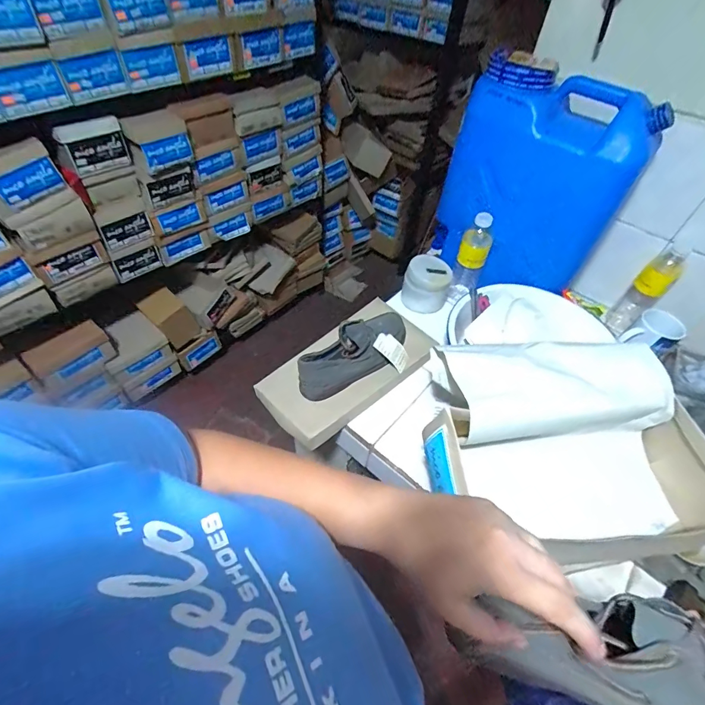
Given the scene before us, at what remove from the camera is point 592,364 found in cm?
53.5

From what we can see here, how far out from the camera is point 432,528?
0.913ft

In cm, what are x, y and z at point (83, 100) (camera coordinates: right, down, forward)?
(-56.6, -53.1, 82.5)

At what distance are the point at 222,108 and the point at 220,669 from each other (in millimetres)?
1240

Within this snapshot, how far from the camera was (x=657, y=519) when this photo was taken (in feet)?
1.68

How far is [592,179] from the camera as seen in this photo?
2.165 feet

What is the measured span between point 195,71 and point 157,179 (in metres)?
0.28

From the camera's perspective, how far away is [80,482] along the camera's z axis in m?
0.17

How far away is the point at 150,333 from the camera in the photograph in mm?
1338

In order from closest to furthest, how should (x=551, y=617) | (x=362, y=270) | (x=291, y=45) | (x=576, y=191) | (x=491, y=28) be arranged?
(x=551, y=617), (x=576, y=191), (x=291, y=45), (x=491, y=28), (x=362, y=270)

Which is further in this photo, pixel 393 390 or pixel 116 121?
pixel 116 121

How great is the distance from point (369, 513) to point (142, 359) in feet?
4.21

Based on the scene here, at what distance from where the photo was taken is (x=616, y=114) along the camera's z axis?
0.64m

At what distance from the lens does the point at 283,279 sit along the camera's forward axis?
1676mm

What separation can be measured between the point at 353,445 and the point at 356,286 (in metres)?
1.69

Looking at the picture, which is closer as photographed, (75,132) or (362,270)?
(75,132)

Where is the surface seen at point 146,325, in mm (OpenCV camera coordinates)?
(-696, -91, 1324)

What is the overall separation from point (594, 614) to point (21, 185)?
115.9 centimetres

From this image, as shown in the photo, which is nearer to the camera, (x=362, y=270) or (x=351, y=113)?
(x=351, y=113)

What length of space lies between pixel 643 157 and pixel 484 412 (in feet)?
1.70

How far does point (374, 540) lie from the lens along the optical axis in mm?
291

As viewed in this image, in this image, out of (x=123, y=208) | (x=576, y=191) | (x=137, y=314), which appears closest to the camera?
(x=576, y=191)

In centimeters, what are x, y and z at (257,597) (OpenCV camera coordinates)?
(-4.8, 12.2, 19.6)
